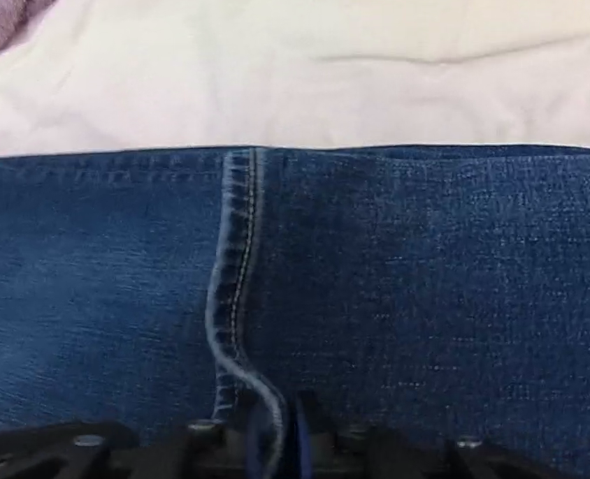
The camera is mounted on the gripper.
So how far away from us is the surface at 82,49 in this picture? (in mm) A rough figure will do. Tell me briefly. The surface at 82,49 is at a depth of 362 millimetres.
Depth reading at the surface at 271,236? (in mm) A rough figure will do. Tell me briefly. The surface at 271,236 sits 167 millimetres from the camera.
I'm trying to tell which is farther from the camera, the surface at 317,426 or the surface at 507,69. Answer in a sentence. Between the surface at 317,426 and the surface at 507,69, the more distant from the lens is the surface at 507,69.
Kindly provide the distance between the surface at 82,49 and the surface at 450,248. (in mm) A rough figure will do. Answer in a sentence. A string stretched from the surface at 82,49 to the surface at 450,248 would measure 327 millimetres.
Looking at this photo, is the surface at 450,248 or the surface at 22,223 farther from where the picture was taken? Answer in a sentence. Ranking the surface at 450,248 and the surface at 22,223 by depth, the farther comes out as the surface at 22,223.
Now find how far the surface at 310,211 is from the surface at 271,236. (in mm) A rough figure will do. Answer in a sentence. The surface at 310,211 lies at a distance from the surface at 271,236 of about 15 millimetres.
What's the camera's distance to the surface at 310,211? (in mm) A rough figure will do. Answer in a sentence. In camera coordinates, the surface at 310,211 has a depth of 169 millimetres.
